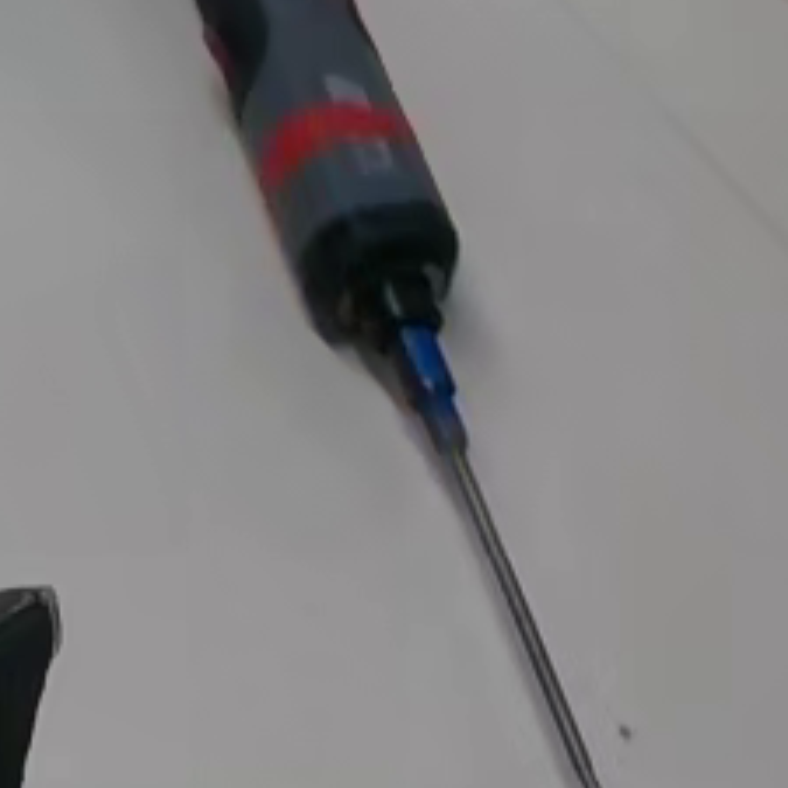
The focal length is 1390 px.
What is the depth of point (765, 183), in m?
0.356
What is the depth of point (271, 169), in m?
0.281
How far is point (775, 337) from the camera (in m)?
0.328
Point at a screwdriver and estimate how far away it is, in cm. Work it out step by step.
Pixel: (358, 211)
Edge pixels: (313, 324), (455, 264)
Size in the image = √((455 - 313)² + (324 - 264)²) = 154 px
Actual size ≈ 3.2 cm
Depth = focal length × actual size / size in the image = 1390 × 3.2 / 154 = 28.9 cm
